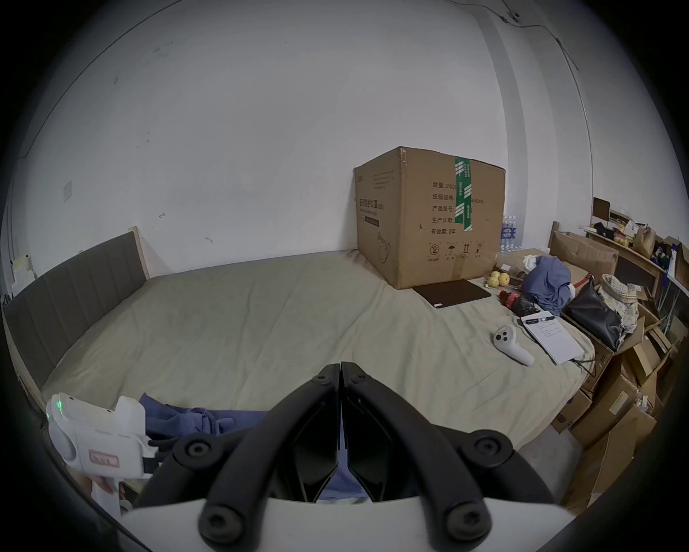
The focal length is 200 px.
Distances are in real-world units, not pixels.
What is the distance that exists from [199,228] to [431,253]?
126.9 cm

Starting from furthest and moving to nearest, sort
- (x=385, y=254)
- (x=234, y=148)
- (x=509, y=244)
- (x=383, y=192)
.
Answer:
(x=509, y=244) > (x=234, y=148) > (x=385, y=254) > (x=383, y=192)

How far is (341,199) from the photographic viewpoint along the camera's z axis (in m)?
1.160

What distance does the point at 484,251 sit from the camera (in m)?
0.750

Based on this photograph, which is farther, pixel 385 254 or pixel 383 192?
pixel 385 254

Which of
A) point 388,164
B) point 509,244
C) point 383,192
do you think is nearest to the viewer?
point 388,164

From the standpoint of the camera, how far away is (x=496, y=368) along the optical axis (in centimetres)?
34.4

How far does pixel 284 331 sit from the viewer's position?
520 millimetres

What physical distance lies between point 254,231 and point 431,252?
3.159 ft

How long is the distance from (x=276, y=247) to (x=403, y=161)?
0.881m

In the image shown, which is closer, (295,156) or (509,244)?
(295,156)

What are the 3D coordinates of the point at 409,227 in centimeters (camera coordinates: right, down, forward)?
(21.9, -16.6, 65.3)

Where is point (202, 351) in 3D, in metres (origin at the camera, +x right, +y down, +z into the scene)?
(-0.371, 0.196, 0.428)

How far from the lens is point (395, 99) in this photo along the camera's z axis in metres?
0.948

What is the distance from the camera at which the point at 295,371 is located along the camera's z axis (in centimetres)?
39.4

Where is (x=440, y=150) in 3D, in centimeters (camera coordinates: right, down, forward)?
(66.5, -87.0, 113.6)

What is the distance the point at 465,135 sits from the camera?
110.5cm

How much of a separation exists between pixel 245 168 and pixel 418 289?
1.091 m

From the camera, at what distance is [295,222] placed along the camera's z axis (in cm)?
115.3

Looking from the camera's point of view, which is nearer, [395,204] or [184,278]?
[395,204]

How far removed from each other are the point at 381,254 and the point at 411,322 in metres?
0.399

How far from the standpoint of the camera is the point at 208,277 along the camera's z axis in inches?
36.30

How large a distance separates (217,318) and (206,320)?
4.1cm
